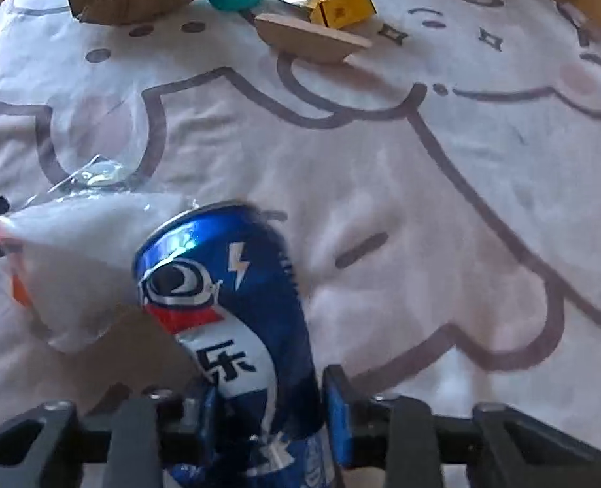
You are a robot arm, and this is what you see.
Guess how far the surface at (189, 231) is from the lens. (in centimeters) A rough figure will do.
=> 14 centimetres
What distance separates the surface at (221, 291) from the camera (centimeters)? A rough figure will do.
=> 13 centimetres
Give me the depth of the surface at (231, 383). (in centimeters) A rough figure will do.
=> 12 centimetres
How far is the surface at (344, 317) from the surface at (221, 291) (centimeters)? A rough figure will do.
=> 11 centimetres
the depth at the surface at (265, 441) (centimeters)? A rough figure will do.
=> 12 centimetres
distance camera the surface at (326, 101)
(in centimeters) A rough figure will do.
=> 33 centimetres
How far away from the viewer does the surface at (120, 115) sit (centimeters)? A rough figure will do.
=> 30 centimetres
Tell me the distance from the viewpoint to the surface at (344, 317). (in centimeters) A rough figure will do.
=> 24 centimetres
